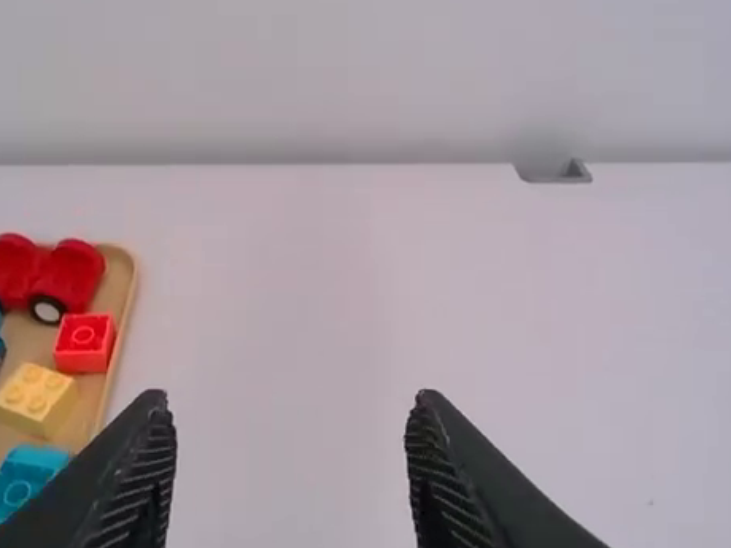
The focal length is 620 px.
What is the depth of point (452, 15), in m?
0.522
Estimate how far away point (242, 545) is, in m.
0.317
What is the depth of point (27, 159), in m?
0.611
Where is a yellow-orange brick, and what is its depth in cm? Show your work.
Location: (37, 396)
Opposite edges: (3, 384), (68, 414)
Apparent span = √((68 - 3)² + (414 - 384)²) = 72 px
Physical span ≈ 4.2 cm
Depth = focal length × physical span / apparent span = 620 × 4.2 / 72 = 36.2 cm
